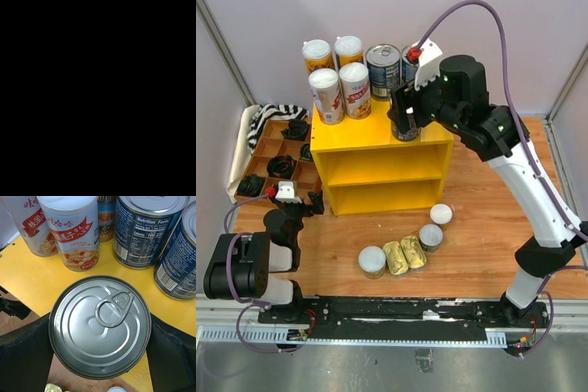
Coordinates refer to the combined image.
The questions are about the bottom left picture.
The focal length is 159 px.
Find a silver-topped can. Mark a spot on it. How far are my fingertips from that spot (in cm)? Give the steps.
Where the fingertips would meet: at (100, 313), depth ≈ 14.9 cm
Silver-topped can: at (100, 326), depth ≈ 10.6 cm
Ahead = object depth − fingertip depth = 10.6 − 14.9 = -4.3 cm
Right of the fingertips ≈ 0.1 cm
Down from the fingertips ≈ 0.3 cm
Straight-line distance = √(ahead² + right² + down²) = √((-4.3)² + 0.1² + 0.3²) = 4.3 cm
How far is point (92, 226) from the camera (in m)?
0.19
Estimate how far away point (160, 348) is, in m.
0.09
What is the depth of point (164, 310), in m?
0.24
